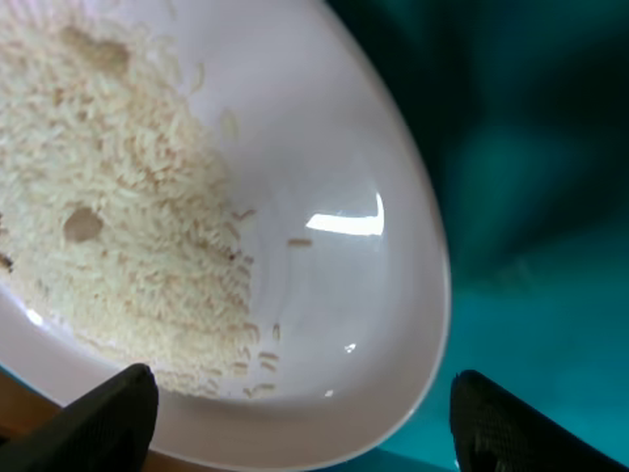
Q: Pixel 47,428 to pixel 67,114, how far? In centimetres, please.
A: That's roughly 7.4 centimetres.
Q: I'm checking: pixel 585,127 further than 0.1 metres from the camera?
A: no
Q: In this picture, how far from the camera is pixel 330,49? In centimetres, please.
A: Estimated at 8.2 centimetres.
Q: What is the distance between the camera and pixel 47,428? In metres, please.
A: I'd estimate 0.064 metres.
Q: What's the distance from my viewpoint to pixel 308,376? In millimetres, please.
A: The camera is 139 millimetres from pixel 308,376.
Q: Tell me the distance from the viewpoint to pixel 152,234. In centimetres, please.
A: 11.5 centimetres.
